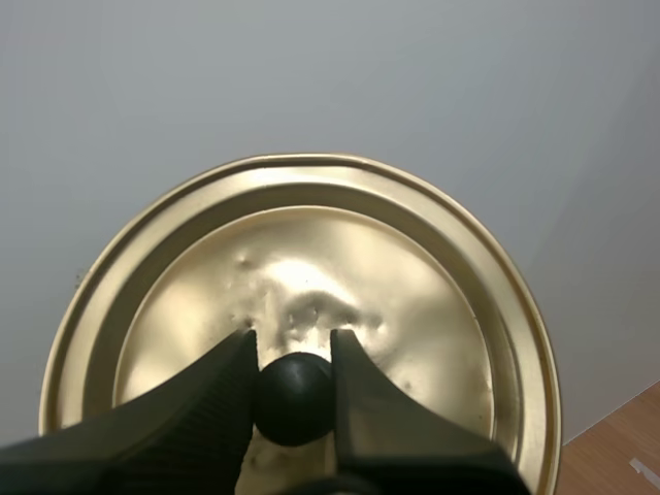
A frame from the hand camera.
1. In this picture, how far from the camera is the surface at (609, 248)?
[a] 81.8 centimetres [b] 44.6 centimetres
b
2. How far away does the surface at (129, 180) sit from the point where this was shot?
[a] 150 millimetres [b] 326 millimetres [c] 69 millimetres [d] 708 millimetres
b
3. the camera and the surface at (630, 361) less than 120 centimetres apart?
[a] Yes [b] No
a
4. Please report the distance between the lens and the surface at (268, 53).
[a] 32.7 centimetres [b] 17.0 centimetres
a
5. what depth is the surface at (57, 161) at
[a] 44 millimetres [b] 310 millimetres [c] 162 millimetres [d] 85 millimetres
b
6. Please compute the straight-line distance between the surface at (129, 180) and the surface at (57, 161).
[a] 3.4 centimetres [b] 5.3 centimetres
b
